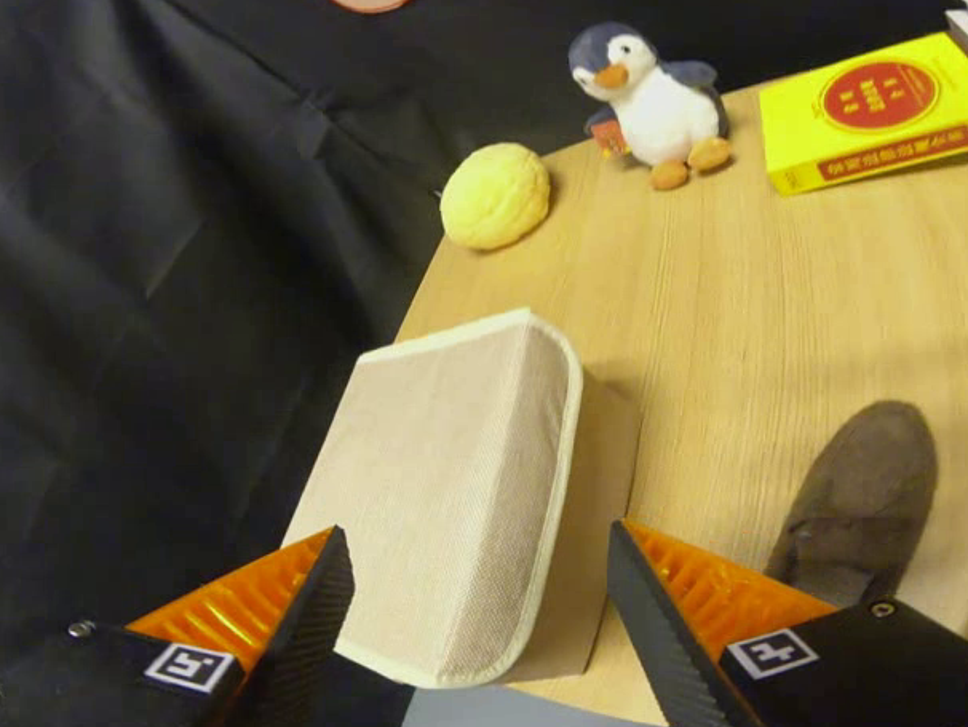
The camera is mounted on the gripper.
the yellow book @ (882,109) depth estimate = 34.4 cm.
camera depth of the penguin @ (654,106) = 52.9 cm.
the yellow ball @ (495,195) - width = 15.7 cm.
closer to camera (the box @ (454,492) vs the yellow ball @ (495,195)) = The box.
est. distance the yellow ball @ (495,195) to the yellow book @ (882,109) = 50.5 cm.
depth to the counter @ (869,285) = 32.9 cm.
